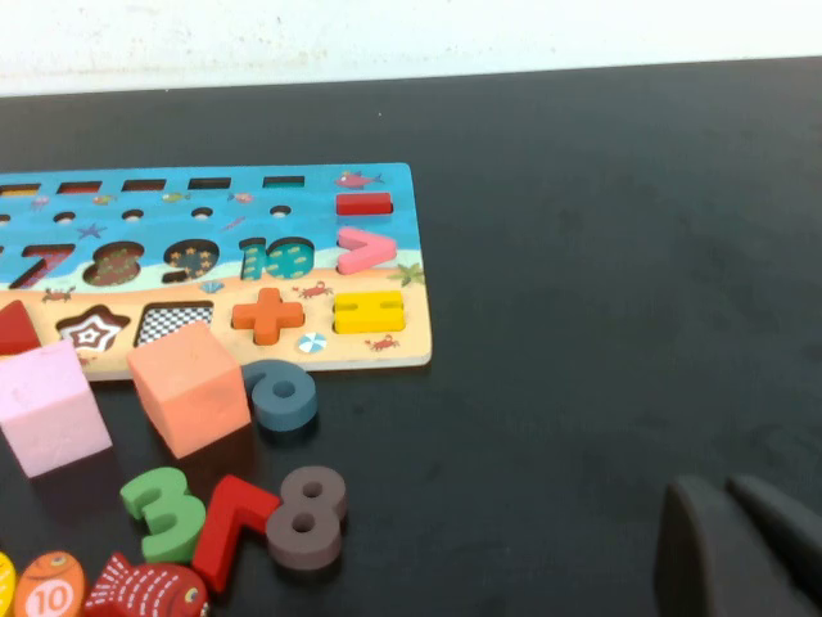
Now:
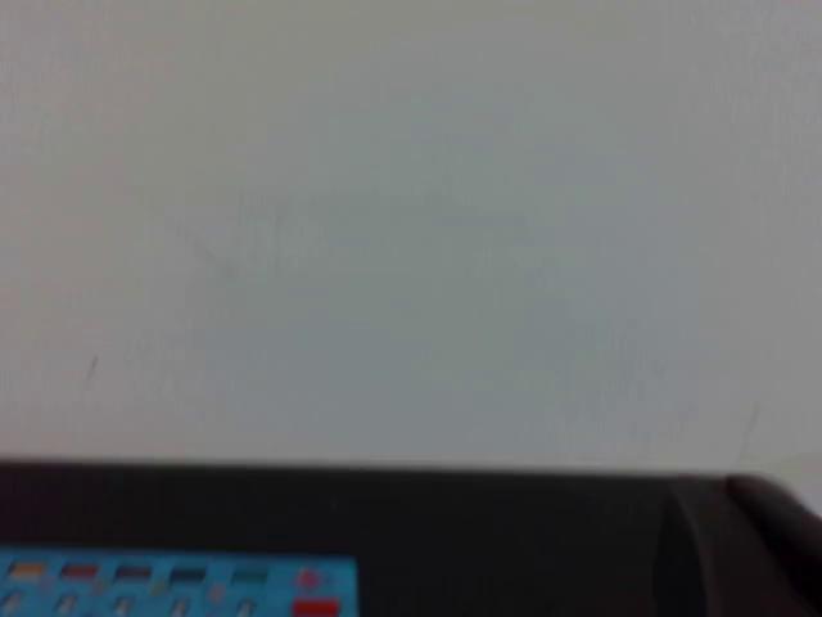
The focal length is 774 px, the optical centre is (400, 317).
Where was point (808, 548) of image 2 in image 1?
on the gripper
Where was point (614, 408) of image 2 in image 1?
out of view
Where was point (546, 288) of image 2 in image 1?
out of view
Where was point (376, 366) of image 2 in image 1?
out of view
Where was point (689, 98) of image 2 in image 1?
out of view
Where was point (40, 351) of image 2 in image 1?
out of view
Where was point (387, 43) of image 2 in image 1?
out of view
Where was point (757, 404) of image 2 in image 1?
out of view
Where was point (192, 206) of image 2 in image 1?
out of view
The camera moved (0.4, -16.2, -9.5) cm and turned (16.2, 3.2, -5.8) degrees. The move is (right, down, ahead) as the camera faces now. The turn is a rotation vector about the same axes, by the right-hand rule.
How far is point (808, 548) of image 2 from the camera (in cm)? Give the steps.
Same point in image 1: it moves with the camera, so can't triangulate
Depth by eye ≈ 9.0 cm
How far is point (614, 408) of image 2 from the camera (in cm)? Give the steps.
Same point in image 1: out of view, so can't triangulate
Depth by eye ≈ 66.8 cm
